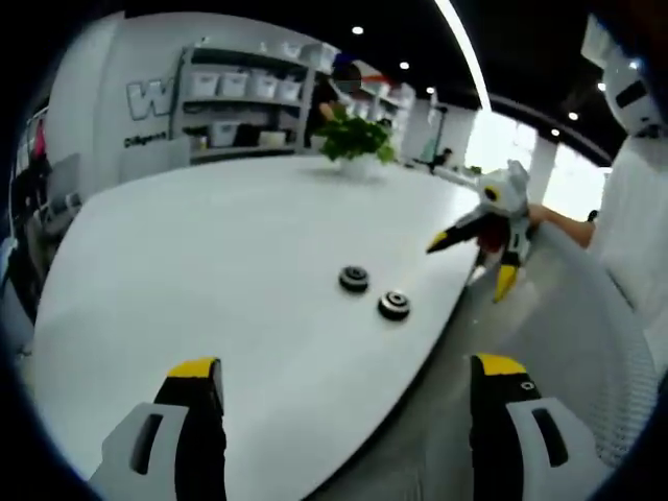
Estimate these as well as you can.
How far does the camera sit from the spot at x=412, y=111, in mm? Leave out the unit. 4188
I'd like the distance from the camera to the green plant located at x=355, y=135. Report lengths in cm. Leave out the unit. 79.4
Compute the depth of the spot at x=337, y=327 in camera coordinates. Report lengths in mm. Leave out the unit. 249
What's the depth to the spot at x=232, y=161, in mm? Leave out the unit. 1005
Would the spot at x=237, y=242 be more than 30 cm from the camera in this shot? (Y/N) Y
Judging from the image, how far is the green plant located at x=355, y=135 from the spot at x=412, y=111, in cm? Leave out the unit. 474.0
